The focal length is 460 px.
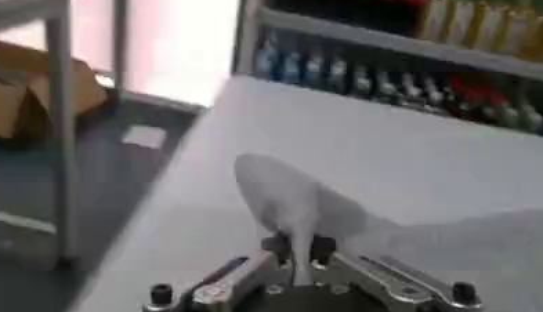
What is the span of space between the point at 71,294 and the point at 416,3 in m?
1.207

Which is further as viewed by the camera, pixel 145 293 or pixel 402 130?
pixel 402 130

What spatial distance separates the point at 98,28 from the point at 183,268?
2022mm

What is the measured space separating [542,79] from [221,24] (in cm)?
124.1

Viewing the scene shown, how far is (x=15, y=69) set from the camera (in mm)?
2008

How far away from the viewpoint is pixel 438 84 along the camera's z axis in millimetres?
1404

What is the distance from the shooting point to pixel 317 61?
136.6 centimetres

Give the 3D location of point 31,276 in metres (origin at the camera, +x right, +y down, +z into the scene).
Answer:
(-0.646, 0.324, 1.235)

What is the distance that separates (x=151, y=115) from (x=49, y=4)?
1.280 metres

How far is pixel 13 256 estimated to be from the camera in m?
1.285

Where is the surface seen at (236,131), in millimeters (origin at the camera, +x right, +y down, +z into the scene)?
(-32, -23, 421)

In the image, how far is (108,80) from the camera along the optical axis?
6.974ft

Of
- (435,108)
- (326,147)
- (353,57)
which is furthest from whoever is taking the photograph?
(353,57)

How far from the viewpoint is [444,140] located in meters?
0.484

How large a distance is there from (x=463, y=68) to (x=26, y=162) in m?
1.579

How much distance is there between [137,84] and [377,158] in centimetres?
187.3

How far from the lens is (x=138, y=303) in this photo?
0.764ft

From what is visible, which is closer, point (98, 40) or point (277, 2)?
point (277, 2)

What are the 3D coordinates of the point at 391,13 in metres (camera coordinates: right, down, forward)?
(0.333, -0.397, 1.245)

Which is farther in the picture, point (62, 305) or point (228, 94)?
point (62, 305)

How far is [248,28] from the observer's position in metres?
1.241

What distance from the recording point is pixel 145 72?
2087 millimetres

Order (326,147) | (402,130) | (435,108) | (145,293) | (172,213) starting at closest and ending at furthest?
1. (145,293)
2. (172,213)
3. (326,147)
4. (402,130)
5. (435,108)
